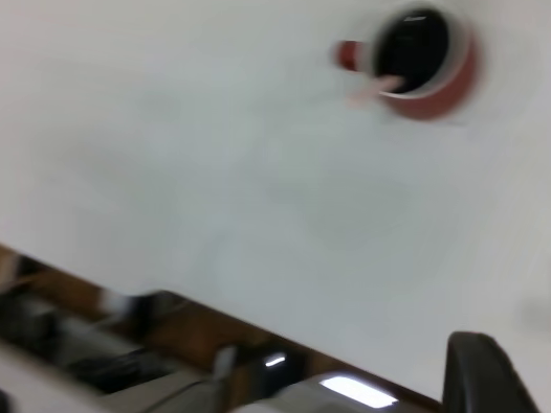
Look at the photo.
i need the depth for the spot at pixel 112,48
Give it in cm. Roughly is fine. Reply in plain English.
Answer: Looking through the camera, the spot at pixel 112,48 is about 75 cm away.
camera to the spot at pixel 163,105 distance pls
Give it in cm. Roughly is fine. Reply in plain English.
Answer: The z-distance from the camera to the spot at pixel 163,105 is 72 cm.
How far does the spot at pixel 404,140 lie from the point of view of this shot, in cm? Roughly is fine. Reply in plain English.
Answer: Along the camera's viewing axis, the spot at pixel 404,140 is 60 cm out.
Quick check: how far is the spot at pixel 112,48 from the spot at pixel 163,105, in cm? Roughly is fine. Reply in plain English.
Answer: The distance of the spot at pixel 112,48 from the spot at pixel 163,105 is about 10 cm.
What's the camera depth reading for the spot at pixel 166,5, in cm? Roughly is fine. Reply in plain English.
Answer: In this image, the depth of the spot at pixel 166,5 is roughly 72 cm.
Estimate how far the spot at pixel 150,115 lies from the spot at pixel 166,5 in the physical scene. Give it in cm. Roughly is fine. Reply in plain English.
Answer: The Euclidean distance from the spot at pixel 166,5 to the spot at pixel 150,115 measures 13 cm.
